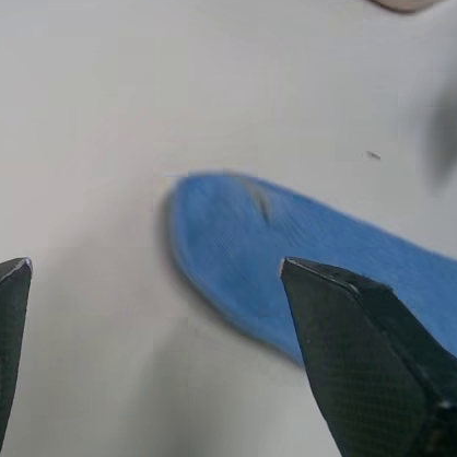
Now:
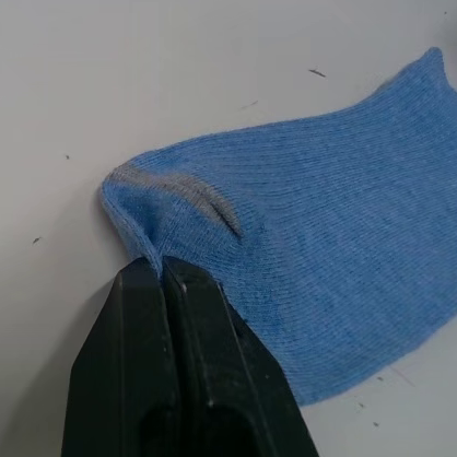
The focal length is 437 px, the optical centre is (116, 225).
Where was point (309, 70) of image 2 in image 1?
[371, 155]
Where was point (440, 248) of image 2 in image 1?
out of view
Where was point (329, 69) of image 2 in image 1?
[387, 150]
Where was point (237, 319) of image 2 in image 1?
on the gripper
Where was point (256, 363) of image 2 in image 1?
on the gripper
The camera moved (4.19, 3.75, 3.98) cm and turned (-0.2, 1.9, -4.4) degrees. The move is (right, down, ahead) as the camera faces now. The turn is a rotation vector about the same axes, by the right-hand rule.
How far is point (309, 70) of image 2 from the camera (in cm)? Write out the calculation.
Same point in image 1: (371, 155)
Lens distortion: small
Without the rotation = (371, 155) rotated by (0.2, -1.9, 4.4) degrees = (357, 174)
Disparity in y = 174 − 70 = 104 px
Pixels from centre = 174 − 225 = -51 px
Depth = (focal length × move down − pixels from centre × move ahead) ÷ disparity = (437 × 3.75 − (-51) × 3.98) ÷ 104 = (1638.75 − (-202.98)) ÷ 104 = 1841.73 ÷ 104 = 17.7 cm
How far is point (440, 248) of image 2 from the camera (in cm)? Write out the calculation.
Same point in image 1: out of view, so can't triangulate
Depth ≈ 12.8 cm
